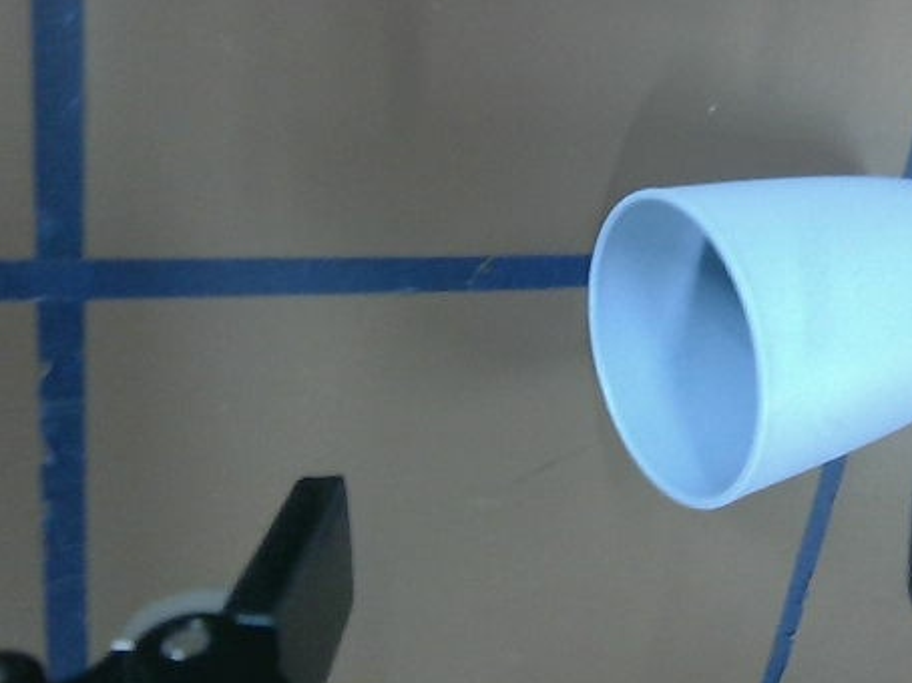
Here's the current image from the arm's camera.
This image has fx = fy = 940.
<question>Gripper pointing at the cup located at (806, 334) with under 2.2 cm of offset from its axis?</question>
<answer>No.</answer>
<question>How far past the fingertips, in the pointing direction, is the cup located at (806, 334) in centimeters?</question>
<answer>4.7</answer>
